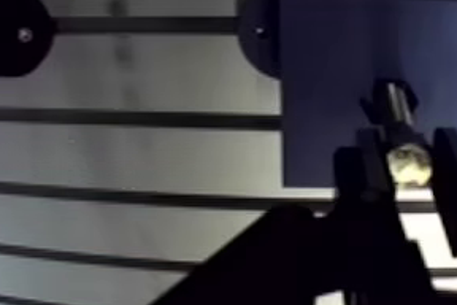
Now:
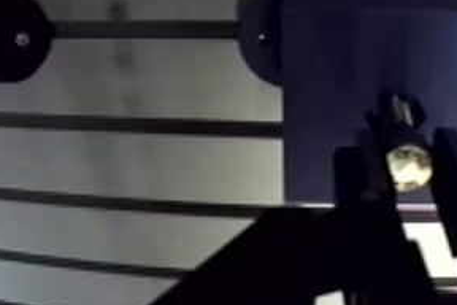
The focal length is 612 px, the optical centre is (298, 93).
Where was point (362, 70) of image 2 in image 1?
[355, 61]
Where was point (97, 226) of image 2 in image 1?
[97, 219]
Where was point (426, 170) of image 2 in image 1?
moved
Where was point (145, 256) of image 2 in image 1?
[144, 249]
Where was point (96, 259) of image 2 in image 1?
[95, 252]
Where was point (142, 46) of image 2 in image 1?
[141, 42]
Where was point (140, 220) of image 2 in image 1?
[139, 212]
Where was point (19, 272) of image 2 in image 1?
[20, 266]
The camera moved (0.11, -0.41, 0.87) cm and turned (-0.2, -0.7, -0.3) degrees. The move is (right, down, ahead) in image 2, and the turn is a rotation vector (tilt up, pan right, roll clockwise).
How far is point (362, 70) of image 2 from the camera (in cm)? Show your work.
In image 1: (355, 61)
Lens distortion: small
Corrected for the turn = (355, 61) rotated by (0.2, 0.7, 0.3) degrees = (363, 59)
Shift in y = 59 - 70 = -11 px
Pixels from centre = 59 - 93 = -34 px
Depth = (focal length × move down - pixels from centre × move ahead) / shift = (612 × (-0.41) - (-34) × 0.87) / (-11) = (-250.92 - (-29.58)) / (-11) = -221.34 / (-11) = 20.1 cm
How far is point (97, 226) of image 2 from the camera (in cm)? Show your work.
In image 1: (97, 219)
Lens distortion: too large to triangulate
Estimated depth ≈ 32.2 cm
